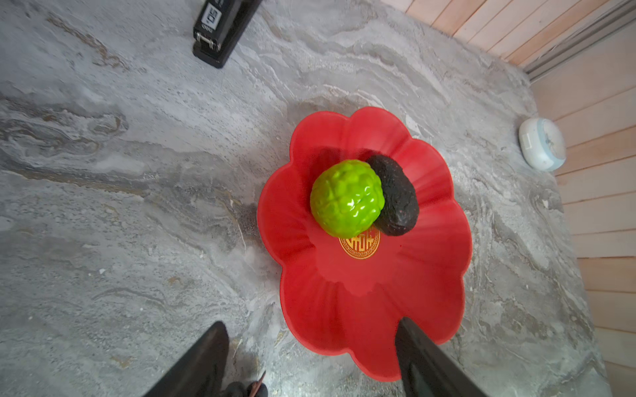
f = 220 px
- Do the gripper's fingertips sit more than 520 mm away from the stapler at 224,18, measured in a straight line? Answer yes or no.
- no
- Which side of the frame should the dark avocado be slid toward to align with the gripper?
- left
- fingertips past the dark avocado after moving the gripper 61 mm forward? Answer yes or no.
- no
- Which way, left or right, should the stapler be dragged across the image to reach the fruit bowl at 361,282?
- right
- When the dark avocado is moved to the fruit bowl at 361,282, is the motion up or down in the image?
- down
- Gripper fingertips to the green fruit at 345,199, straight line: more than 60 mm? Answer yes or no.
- yes
